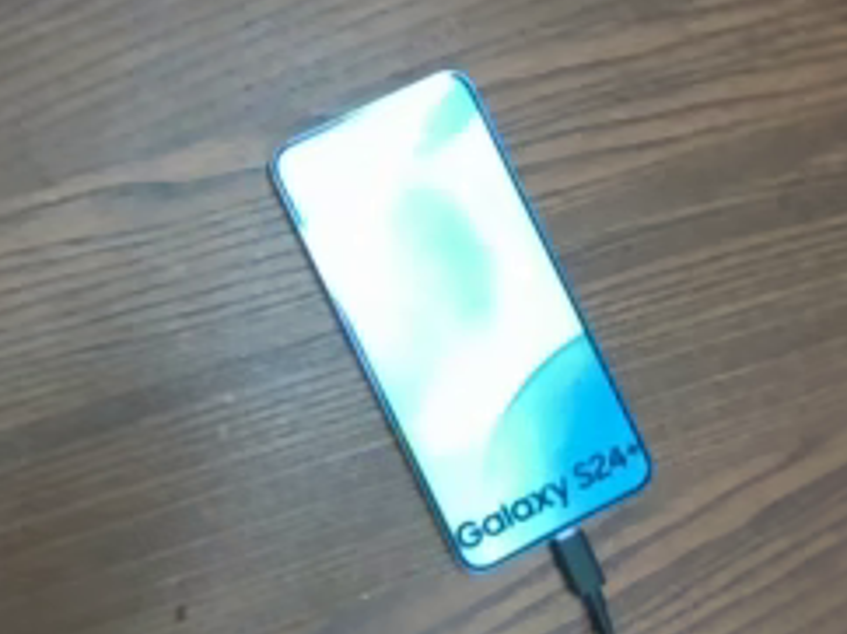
I'm wondering whether the phone is less wide than 3 centimeters. (Y/N) Answer: N
Longest side of the phone — how long in centimeters? Tell me briefly. Answer: Maybe 15.8 centimeters.
Need depth of the phone from the camera. (Unit: centimeters) Tell me briefly. Answer: Estimated at 38.4 centimeters.
